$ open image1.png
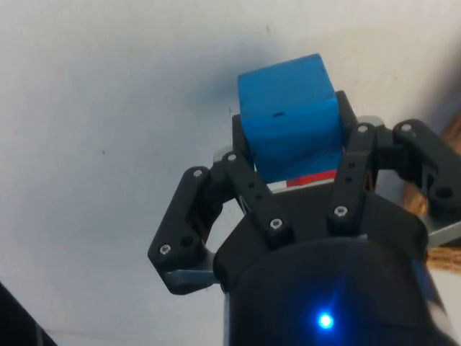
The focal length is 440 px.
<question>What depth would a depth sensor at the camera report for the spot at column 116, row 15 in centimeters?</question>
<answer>29.3</answer>
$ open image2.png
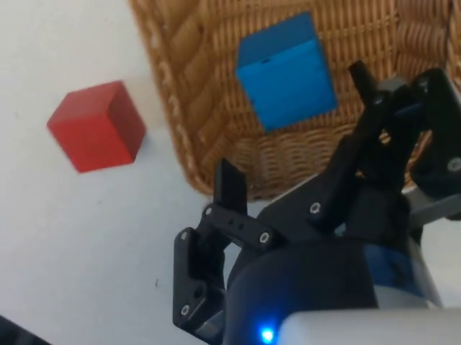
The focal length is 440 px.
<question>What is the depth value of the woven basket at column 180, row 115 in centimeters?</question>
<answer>29.6</answer>
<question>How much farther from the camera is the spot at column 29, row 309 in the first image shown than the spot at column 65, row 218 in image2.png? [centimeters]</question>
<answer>7.1</answer>
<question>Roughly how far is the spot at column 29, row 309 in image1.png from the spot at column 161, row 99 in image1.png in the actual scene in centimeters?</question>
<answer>34.3</answer>
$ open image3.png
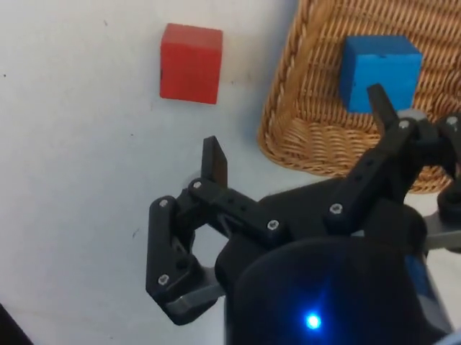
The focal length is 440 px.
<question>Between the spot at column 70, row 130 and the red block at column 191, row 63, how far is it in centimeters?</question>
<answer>16.7</answer>
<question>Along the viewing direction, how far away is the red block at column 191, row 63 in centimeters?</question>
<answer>35.5</answer>
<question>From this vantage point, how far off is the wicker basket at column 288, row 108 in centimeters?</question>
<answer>40.0</answer>
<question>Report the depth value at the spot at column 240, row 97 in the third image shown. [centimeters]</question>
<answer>42.6</answer>
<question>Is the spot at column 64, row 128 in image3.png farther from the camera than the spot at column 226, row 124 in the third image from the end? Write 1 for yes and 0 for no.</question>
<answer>1</answer>
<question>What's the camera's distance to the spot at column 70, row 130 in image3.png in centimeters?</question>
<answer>44.8</answer>
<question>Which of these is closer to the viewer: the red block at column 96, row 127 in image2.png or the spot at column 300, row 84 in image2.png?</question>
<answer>spot at column 300, row 84 in image2.png</answer>
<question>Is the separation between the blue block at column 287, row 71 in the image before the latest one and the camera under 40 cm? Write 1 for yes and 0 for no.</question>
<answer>1</answer>
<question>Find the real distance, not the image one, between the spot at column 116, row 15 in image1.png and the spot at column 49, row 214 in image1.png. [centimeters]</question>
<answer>21.3</answer>
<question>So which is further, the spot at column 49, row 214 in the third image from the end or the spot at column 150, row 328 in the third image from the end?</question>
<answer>spot at column 150, row 328 in the third image from the end</answer>
